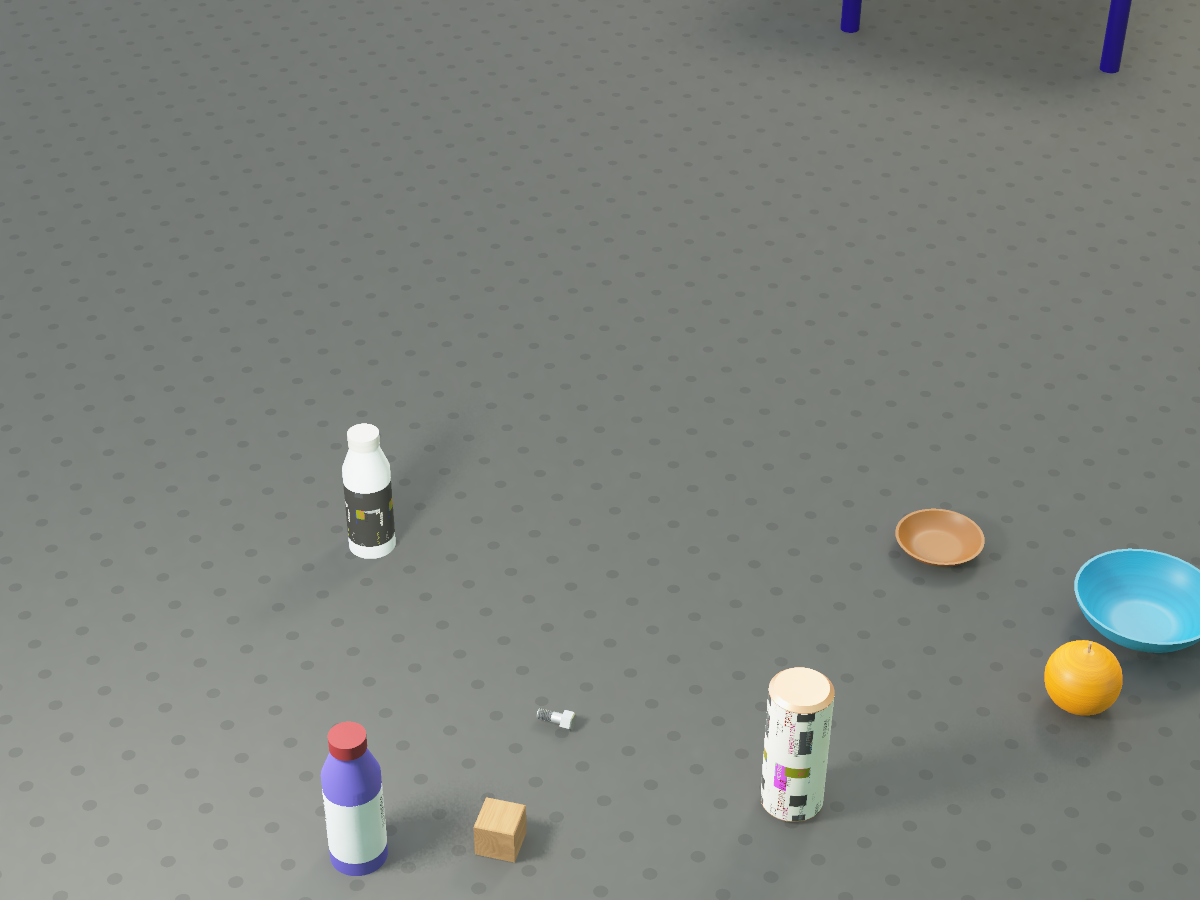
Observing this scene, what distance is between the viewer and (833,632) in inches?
71.79

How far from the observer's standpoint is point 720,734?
1716mm

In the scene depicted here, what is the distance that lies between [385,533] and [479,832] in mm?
401

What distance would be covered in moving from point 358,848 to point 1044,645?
66.8 centimetres

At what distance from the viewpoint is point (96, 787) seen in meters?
1.66

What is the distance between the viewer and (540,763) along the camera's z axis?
1687mm

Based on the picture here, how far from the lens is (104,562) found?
1.90 m

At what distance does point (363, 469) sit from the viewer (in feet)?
6.06

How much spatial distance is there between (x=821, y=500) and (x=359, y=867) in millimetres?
649

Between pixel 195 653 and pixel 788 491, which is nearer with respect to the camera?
pixel 195 653

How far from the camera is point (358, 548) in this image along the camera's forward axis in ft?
6.24

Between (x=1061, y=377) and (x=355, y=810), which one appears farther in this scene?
(x=1061, y=377)

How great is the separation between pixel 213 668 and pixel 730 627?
0.48 meters

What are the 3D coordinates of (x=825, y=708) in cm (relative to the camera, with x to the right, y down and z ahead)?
(18.0, 20.7, 155.9)

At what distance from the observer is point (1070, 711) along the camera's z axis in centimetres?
172.0

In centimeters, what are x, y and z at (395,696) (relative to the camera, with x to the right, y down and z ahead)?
(-18.4, 22.1, 175.2)

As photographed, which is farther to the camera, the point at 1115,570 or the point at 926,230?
the point at 926,230
